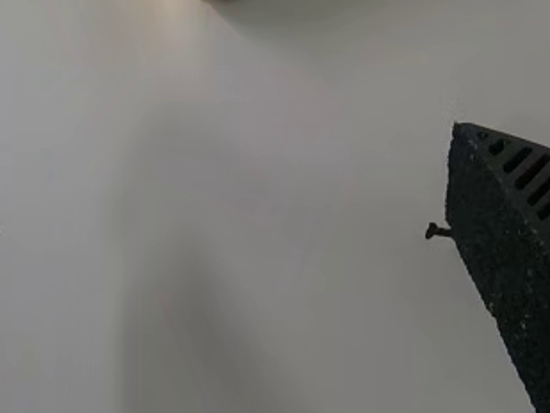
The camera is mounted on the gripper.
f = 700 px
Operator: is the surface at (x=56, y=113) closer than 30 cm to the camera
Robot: yes
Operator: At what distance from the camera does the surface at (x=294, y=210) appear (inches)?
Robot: I'd estimate 7.0 in.
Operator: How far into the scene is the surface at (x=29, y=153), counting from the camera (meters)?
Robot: 0.200 m from the camera.
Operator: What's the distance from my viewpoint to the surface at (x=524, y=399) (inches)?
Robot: 6.0 in, roughly.
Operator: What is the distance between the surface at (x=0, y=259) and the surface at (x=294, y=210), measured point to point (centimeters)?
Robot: Close to 8.2 cm.
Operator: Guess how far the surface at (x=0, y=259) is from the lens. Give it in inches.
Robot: It's roughly 7.5 in from the lens.
